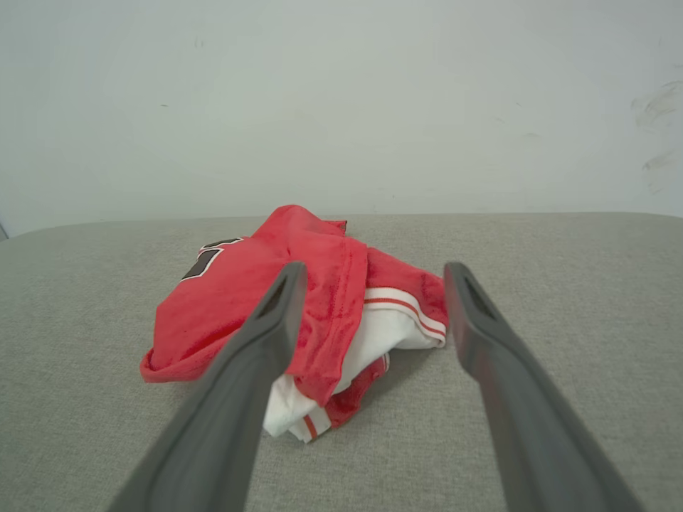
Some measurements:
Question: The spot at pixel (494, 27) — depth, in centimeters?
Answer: 48.1

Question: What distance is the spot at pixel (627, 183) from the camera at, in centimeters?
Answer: 53.5

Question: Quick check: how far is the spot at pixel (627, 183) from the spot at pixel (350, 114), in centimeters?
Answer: 48.6

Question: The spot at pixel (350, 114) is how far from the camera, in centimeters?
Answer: 59.1

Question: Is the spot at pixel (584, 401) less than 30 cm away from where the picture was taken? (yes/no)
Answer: Yes.

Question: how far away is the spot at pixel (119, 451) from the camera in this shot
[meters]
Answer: 0.223

